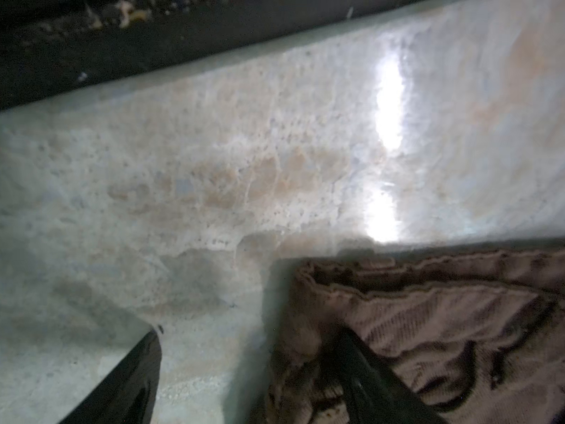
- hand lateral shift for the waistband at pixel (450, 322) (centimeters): 8.3 to the right
